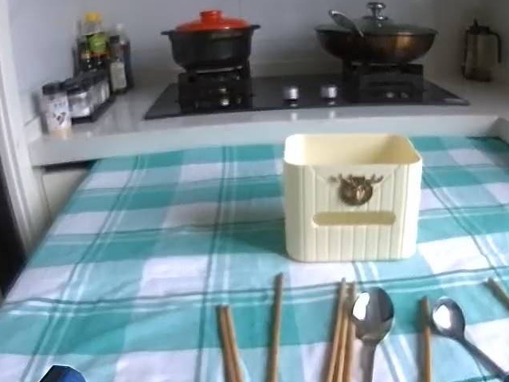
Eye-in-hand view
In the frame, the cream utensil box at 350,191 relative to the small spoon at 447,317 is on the left.
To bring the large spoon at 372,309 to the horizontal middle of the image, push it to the left.
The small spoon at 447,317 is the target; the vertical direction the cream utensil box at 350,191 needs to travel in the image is down.
